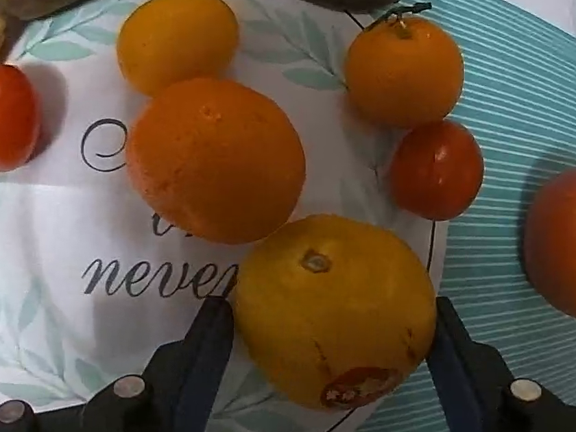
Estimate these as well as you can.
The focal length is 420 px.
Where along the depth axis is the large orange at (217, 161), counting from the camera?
The depth is 0.093 m.
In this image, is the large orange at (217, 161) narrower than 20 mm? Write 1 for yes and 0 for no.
0
